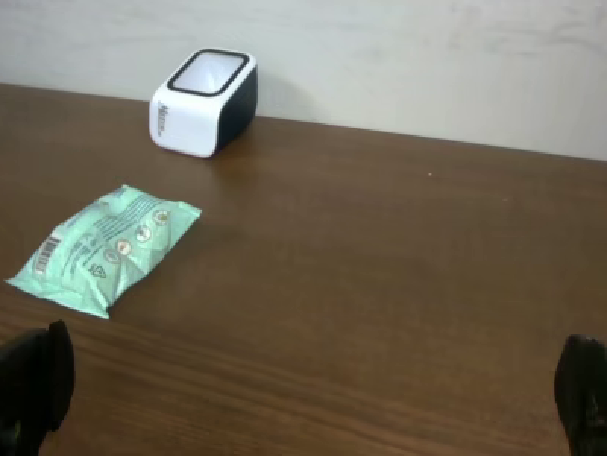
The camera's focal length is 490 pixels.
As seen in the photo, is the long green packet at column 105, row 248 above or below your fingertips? Above
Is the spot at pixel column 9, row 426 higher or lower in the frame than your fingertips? Lower
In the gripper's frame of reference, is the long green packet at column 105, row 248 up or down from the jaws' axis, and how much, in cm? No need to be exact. Down: 11 centimetres
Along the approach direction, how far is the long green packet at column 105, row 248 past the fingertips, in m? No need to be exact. 0.21 metres
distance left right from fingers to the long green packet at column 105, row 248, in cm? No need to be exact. Left: 14 centimetres
